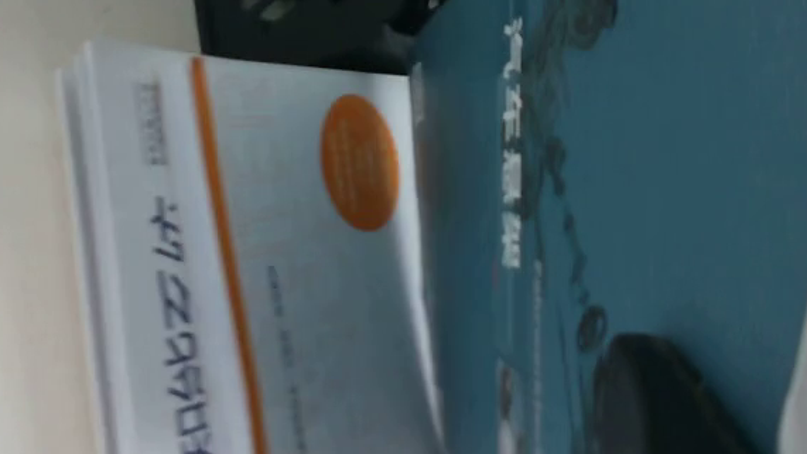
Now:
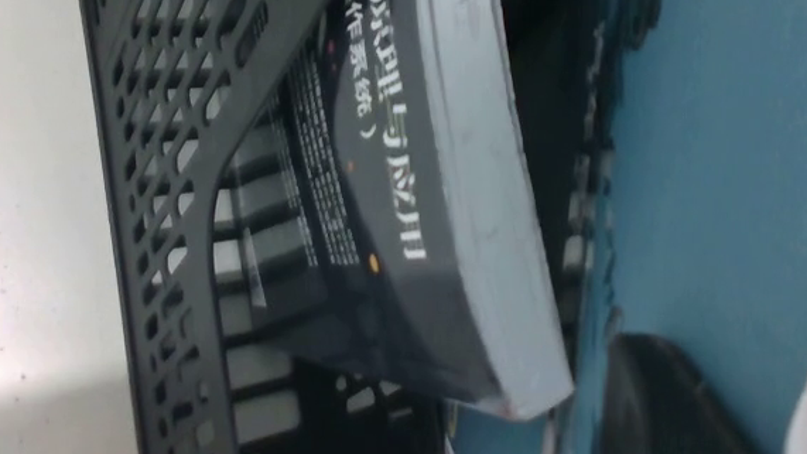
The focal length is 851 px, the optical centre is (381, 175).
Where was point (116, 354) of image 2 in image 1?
out of view
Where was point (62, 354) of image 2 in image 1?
out of view
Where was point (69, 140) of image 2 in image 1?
out of view
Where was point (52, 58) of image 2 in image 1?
out of view
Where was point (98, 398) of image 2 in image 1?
out of view
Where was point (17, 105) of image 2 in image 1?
out of view
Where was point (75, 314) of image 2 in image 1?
out of view
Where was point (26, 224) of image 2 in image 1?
out of view
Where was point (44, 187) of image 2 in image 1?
out of view
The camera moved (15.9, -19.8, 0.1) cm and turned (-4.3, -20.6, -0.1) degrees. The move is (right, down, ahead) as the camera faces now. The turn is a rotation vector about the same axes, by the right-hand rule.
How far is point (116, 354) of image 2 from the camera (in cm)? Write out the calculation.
Match in image 1: out of view, so can't triangulate
Depth by eye ≈ 36.6 cm
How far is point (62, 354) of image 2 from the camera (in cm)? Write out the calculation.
Match in image 1: out of view, so can't triangulate
Depth by eye ≈ 35.6 cm
